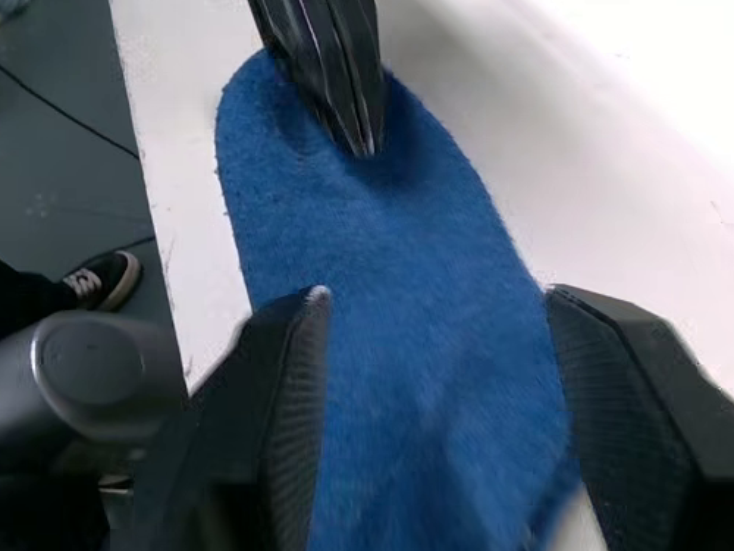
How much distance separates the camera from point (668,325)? Roughly 7.5 cm
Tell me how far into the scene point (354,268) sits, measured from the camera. Roughly 16.6 cm
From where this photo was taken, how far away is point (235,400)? Roughly 6.7 cm
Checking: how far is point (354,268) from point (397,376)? Roughly 3.5 cm
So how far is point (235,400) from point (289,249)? Roughly 10.5 cm
